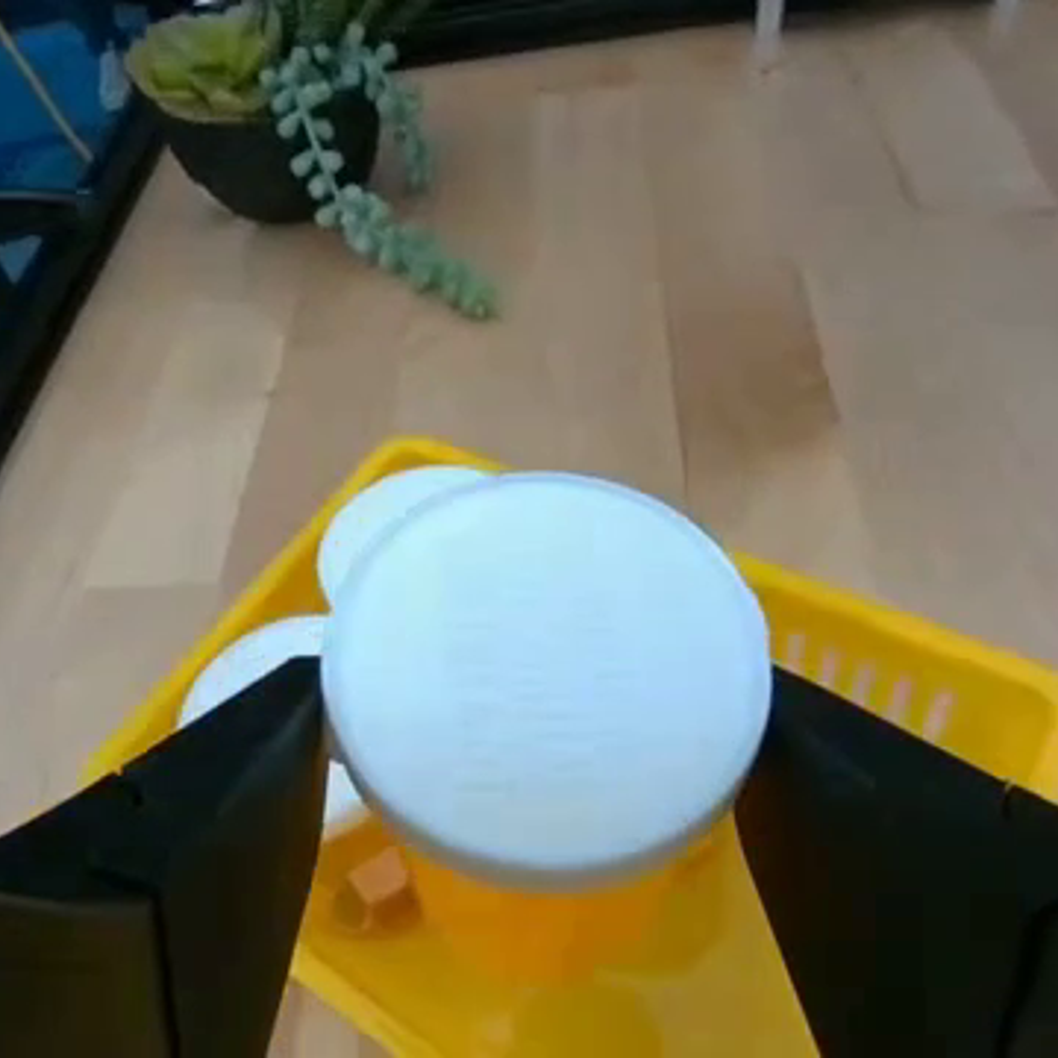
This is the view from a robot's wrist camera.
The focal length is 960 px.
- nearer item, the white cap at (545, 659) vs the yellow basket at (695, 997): the white cap
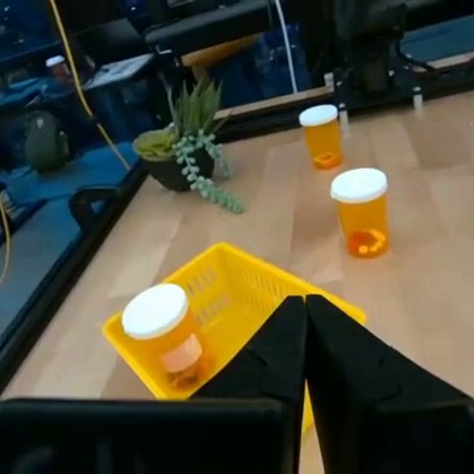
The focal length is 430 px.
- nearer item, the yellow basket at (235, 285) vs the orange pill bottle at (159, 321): the orange pill bottle
